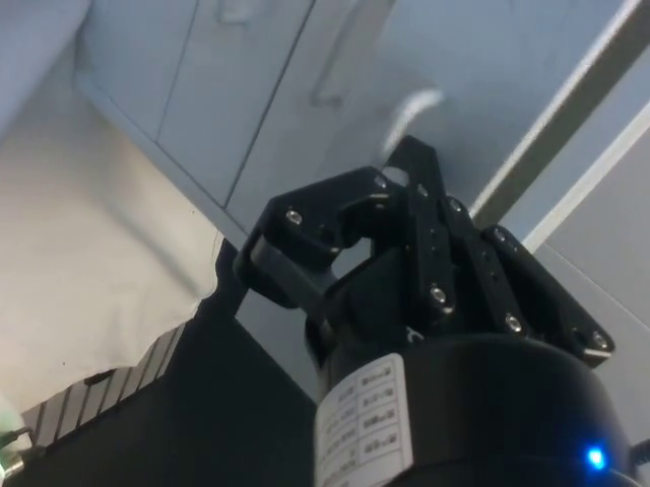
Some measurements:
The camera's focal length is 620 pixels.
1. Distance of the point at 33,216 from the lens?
about 572 mm
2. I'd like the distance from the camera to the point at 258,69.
about 380 mm
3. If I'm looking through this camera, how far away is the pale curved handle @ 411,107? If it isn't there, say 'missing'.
about 314 mm
